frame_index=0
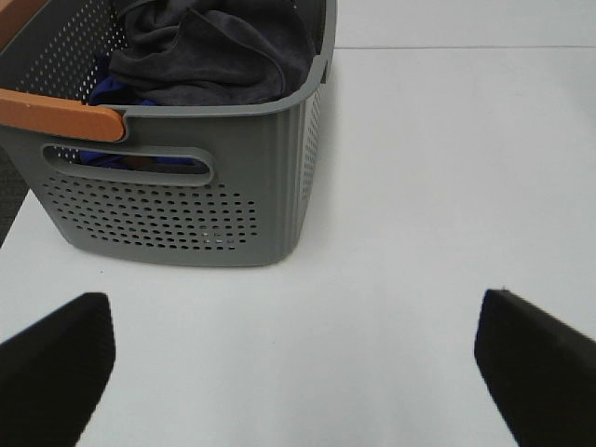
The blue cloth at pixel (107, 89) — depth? 0.491 meters
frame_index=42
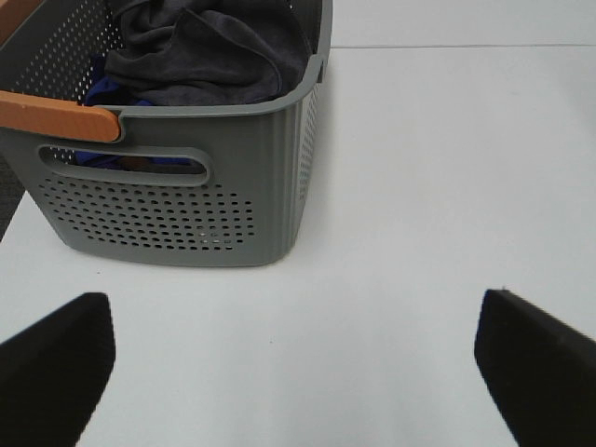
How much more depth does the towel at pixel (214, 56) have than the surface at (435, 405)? 0.130 meters
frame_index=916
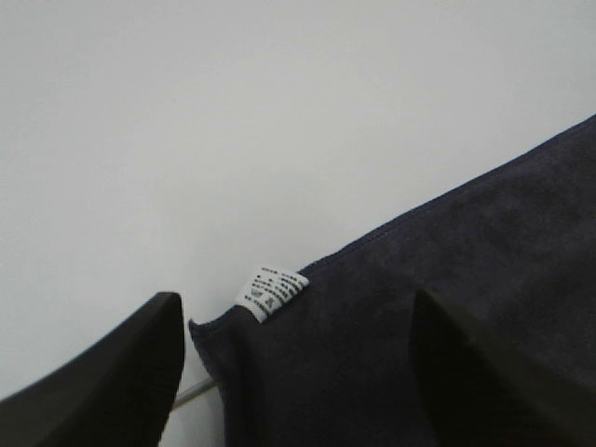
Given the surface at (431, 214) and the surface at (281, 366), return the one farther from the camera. the surface at (431, 214)
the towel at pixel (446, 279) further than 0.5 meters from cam no
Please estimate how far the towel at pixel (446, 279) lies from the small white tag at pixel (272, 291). 0.080 meters
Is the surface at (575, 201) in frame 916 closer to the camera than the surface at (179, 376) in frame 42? yes
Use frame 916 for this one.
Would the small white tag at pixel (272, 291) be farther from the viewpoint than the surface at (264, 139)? no
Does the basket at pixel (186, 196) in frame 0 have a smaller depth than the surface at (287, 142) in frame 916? no
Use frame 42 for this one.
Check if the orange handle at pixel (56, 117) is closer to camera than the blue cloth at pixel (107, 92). yes
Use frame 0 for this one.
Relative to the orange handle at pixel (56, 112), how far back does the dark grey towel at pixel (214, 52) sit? 0.197 meters
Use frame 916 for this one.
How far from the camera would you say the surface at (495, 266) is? 0.212 meters
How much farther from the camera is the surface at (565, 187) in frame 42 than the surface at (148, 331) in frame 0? 0.120 meters
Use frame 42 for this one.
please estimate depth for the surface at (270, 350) 0.379 meters
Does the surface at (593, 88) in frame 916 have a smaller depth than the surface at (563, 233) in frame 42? yes
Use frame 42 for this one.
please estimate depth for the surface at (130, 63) 0.462 meters
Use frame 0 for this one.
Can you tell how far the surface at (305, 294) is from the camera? 0.414 meters
